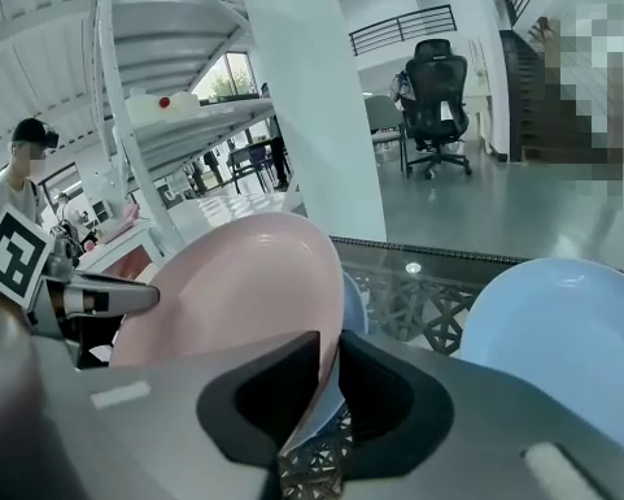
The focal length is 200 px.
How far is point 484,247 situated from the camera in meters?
0.708

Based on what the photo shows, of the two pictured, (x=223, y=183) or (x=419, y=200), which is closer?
(x=419, y=200)

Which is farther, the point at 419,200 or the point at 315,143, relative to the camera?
the point at 419,200

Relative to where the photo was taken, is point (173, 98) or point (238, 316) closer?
point (238, 316)

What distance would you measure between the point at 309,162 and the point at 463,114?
157.4 centimetres

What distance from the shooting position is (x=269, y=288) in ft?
0.511

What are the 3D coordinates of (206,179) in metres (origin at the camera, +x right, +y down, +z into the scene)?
(-3.007, -1.934, 5.101)

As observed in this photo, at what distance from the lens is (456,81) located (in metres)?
0.969

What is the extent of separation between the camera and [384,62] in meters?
3.756

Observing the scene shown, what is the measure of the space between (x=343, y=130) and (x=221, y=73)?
23.146 ft

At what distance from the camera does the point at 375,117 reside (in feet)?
4.406

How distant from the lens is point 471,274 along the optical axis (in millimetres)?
197

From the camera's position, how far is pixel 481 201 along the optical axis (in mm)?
977

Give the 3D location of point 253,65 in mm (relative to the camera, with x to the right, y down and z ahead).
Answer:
(-2221, -6350, 5180)

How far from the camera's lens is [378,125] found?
4.523ft

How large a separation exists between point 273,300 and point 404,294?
16.1 centimetres

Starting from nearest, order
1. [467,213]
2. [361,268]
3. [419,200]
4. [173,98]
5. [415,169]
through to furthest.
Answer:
[361,268] → [173,98] → [467,213] → [419,200] → [415,169]

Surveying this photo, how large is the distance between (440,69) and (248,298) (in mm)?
1884

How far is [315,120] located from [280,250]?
533 mm

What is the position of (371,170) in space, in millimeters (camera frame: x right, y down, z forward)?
(228, -307, 702)

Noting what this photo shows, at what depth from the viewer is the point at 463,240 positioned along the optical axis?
2.586 ft

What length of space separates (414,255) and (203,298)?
0.264m

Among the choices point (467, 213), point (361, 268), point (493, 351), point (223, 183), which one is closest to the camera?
point (493, 351)
